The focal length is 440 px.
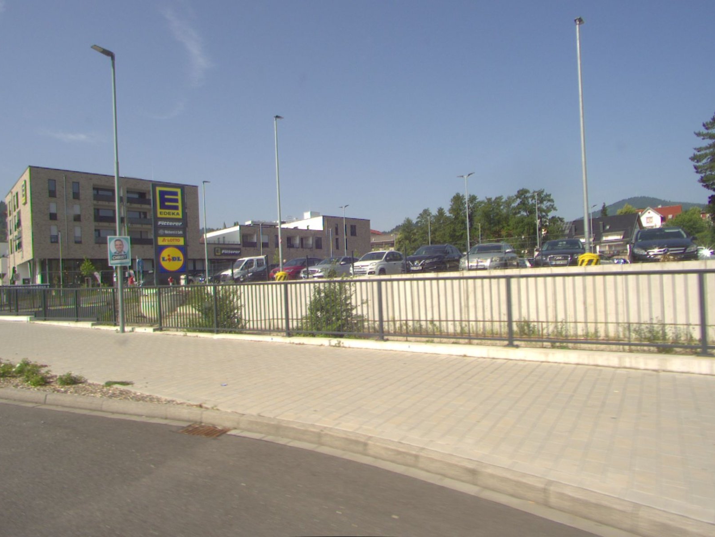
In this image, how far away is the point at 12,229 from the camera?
7344 centimetres

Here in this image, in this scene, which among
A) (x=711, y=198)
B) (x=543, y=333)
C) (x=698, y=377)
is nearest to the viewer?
(x=698, y=377)

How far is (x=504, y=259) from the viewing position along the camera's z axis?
15.8 meters

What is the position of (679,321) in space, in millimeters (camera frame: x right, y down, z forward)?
(9348, 1504, 13073)

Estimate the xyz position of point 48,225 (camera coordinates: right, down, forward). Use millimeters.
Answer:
(-43051, -5701, 59706)

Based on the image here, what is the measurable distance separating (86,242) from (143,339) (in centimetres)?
6260

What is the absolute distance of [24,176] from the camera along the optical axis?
6296 cm

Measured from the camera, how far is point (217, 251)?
77.5m

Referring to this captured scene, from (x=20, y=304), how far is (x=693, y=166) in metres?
75.1

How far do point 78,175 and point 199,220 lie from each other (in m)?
19.1

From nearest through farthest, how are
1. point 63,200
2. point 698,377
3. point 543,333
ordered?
point 698,377 → point 543,333 → point 63,200

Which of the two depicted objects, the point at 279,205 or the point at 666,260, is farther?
the point at 279,205

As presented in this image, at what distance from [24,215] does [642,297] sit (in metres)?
77.8

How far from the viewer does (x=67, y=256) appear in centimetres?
6117

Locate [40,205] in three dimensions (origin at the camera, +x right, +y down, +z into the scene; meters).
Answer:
(-43.76, -8.39, 59.15)

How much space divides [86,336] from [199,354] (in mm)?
5404

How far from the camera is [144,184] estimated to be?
69104mm

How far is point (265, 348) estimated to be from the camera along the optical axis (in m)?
8.98

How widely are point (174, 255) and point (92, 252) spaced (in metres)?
38.1

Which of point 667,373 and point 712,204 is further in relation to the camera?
point 712,204

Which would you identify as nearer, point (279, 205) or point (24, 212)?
point (279, 205)

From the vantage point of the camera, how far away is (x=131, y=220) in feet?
221

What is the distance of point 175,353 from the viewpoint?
341 inches
